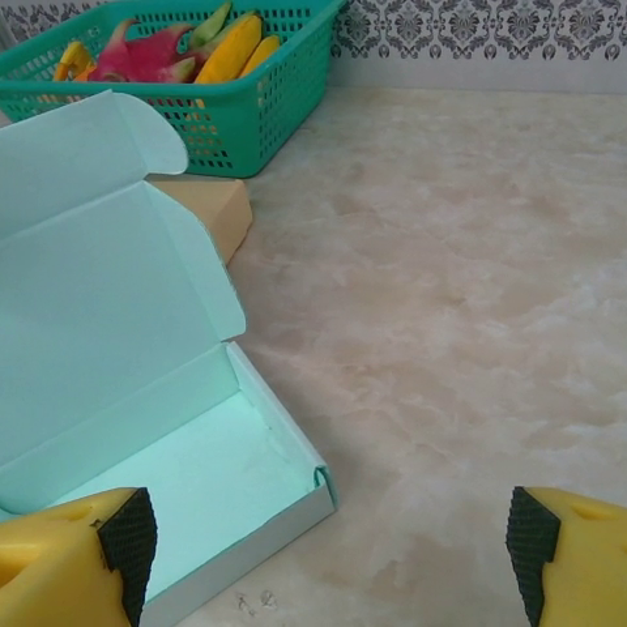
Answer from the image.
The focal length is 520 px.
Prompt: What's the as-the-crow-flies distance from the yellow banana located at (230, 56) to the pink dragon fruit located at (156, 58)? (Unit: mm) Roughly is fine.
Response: 78 mm.

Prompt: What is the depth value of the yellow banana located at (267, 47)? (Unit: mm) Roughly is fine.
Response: 577 mm.

